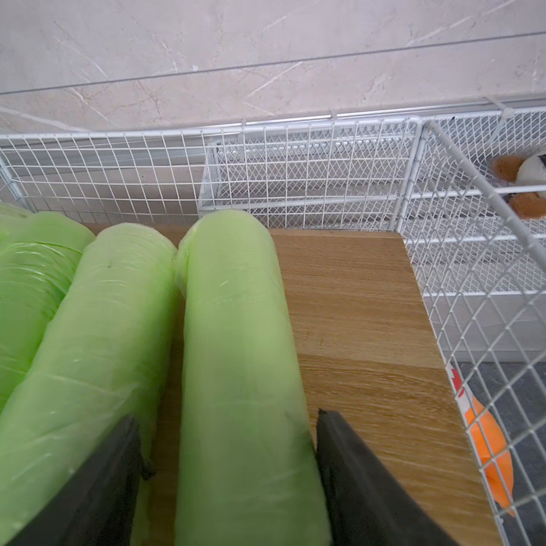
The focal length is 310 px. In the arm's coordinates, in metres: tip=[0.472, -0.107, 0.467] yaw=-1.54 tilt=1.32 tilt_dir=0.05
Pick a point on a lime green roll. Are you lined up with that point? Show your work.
Lime green roll: at (251, 497)
Going straight down, the gripper lands at: (228, 433)
Offset right in the picture ≈ 0.006 m
Offset up in the picture ≈ -0.019 m
Picture right, in the arm's axes = (cos(yaw), sin(yaw)) = (cos(-1.54), sin(-1.54)) = (0.031, -1.000)
Picture up, in the arm's axes = (-sin(yaw), cos(yaw)) = (1.000, 0.031)
Move = offset right × picture right + offset up × picture up = 0.006 × (0.031, -1.000) + (-0.019) × (1.000, 0.031) = (-0.019, -0.007) m
Goal = tip + move = (0.472, -0.107) + (-0.019, -0.007) = (0.453, -0.114) m
Length of the move = √((-0.019)² + (-0.007)²) = 0.02025 m
Lined up (within 0.02 m)? 0.02025 ≥ 0.02, so no
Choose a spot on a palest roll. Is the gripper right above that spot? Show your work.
Palest roll: at (93, 380)
Going straight down, the gripper lands at: (228, 433)
Offset right in the picture ≈ -0.044 m
Offset up in the picture ≈ 0.013 m
Picture right, in the arm's axes = (cos(yaw), sin(yaw)) = (cos(-1.54), sin(-1.54)) = (0.031, -1.000)
Picture up, in the arm's axes = (-sin(yaw), cos(yaw)) = (1.000, 0.031)
Move = offset right × picture right + offset up × picture up = -0.044 × (0.031, -1.000) + 0.013 × (1.000, 0.031) = (0.012, 0.044) m
Goal = tip + move = (0.472, -0.107) + (0.012, 0.044) = (0.484, -0.063) m
Length of the move = √(0.012² + 0.044²) = 0.046 m
Lined up (within 0.02 m)? 0.046 ≥ 0.02, so no
